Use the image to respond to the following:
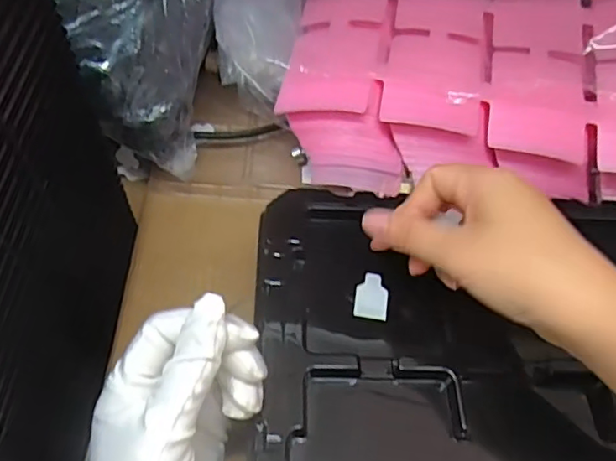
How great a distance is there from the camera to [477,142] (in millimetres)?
423

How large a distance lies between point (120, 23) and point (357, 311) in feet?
0.857

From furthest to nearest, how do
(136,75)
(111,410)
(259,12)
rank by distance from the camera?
(259,12), (136,75), (111,410)

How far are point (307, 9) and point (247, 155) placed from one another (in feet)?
0.460

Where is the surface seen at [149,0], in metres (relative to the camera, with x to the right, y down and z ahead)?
(-0.114, -0.166, 0.408)

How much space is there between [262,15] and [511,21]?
211mm

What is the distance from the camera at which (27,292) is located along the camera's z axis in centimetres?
27.0

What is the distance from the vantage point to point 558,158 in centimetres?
42.5

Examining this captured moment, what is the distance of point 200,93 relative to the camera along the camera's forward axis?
1.726 feet

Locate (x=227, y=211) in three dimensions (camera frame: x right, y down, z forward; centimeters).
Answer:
(-6.4, -1.5, 45.3)

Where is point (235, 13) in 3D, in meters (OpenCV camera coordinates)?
(-0.059, -0.176, 0.459)

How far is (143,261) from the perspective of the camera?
42.6 centimetres

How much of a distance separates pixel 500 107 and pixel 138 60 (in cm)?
27.2

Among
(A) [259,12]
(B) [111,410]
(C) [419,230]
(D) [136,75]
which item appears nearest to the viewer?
(B) [111,410]

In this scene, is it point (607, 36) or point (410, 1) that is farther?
point (410, 1)

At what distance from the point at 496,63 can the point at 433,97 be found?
7.1cm

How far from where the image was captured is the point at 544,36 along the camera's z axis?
0.469m

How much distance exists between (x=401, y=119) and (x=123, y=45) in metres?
0.208

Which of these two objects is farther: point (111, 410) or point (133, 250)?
point (133, 250)

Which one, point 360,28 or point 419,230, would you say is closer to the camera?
point 419,230

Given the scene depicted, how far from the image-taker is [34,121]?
0.901 feet

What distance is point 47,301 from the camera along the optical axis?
11.65 inches

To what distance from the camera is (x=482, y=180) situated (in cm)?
28.7
